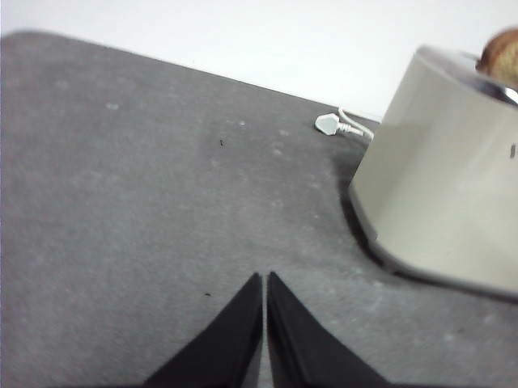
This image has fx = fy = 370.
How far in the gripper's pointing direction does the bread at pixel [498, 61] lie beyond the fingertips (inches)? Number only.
9.7

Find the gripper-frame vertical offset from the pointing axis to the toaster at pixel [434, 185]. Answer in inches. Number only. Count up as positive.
-1.0

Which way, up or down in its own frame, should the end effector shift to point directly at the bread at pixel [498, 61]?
up

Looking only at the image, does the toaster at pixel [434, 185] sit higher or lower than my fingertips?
higher

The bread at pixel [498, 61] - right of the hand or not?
yes

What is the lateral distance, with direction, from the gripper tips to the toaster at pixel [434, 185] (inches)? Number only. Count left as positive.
-5.3

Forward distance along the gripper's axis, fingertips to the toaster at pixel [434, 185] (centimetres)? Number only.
17.5

